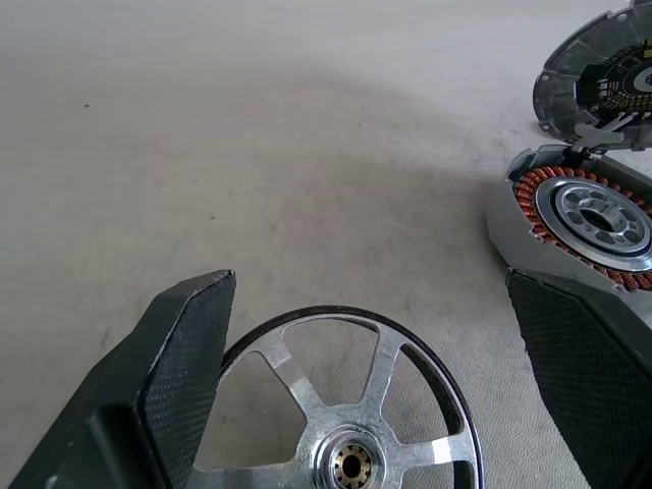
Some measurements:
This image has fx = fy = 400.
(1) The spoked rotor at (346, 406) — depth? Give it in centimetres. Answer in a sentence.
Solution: The distance between the lens and the spoked rotor at (346, 406) is 9.4 cm.
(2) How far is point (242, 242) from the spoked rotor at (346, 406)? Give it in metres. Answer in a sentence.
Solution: Point (242, 242) and the spoked rotor at (346, 406) are 0.092 m apart.
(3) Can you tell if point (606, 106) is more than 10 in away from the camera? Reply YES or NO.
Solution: NO.
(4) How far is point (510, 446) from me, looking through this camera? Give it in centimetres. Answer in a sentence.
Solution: The range from the camera to point (510, 446) is 12.6 cm.
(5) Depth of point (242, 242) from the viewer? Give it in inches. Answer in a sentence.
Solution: In this image, the depth of point (242, 242) is roughly 6.6 in.
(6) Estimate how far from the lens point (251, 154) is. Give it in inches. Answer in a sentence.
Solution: The camera is separated from point (251, 154) by 8.1 in.
